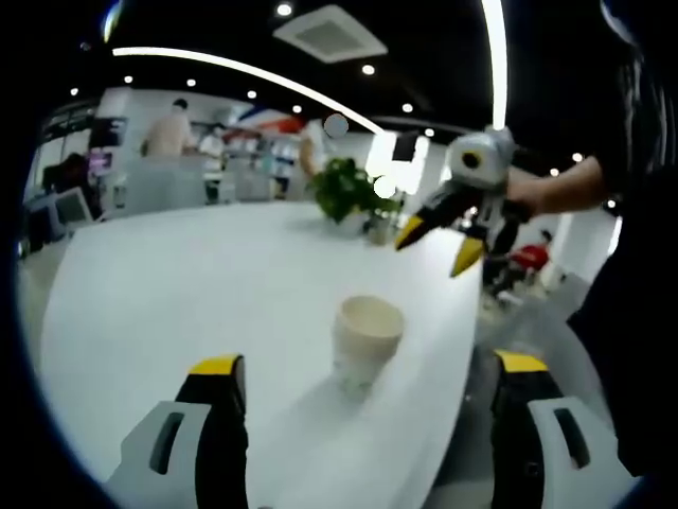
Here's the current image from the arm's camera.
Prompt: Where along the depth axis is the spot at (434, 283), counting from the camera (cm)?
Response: 65.3

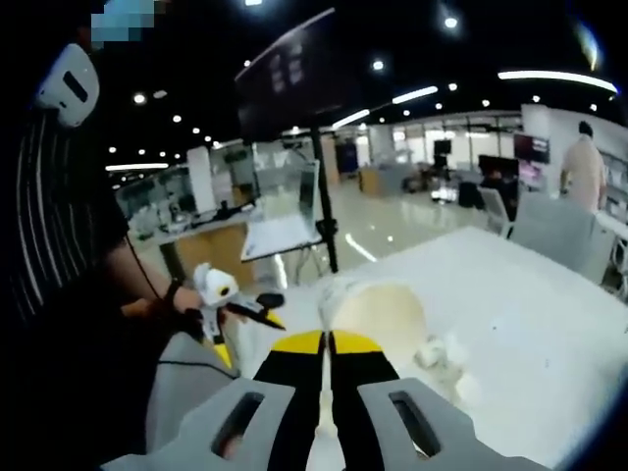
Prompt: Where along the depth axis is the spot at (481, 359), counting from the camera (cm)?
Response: 29.9

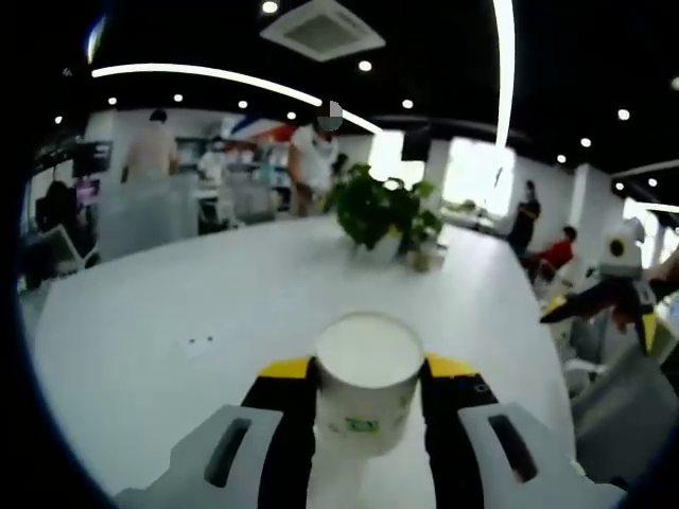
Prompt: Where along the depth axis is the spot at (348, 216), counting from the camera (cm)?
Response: 66.6

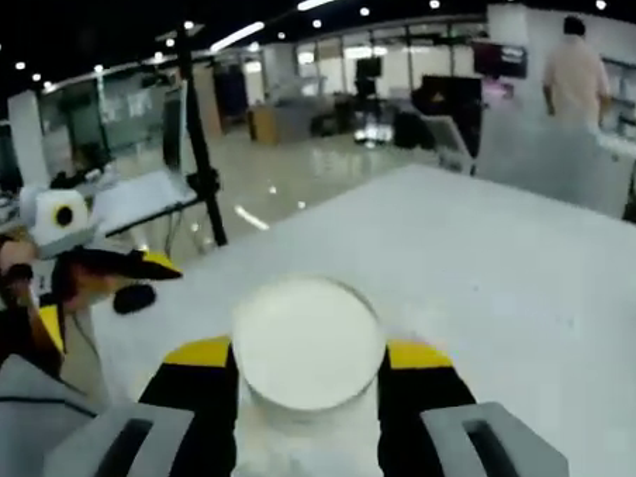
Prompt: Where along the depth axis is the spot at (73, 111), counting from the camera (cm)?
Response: 382.1

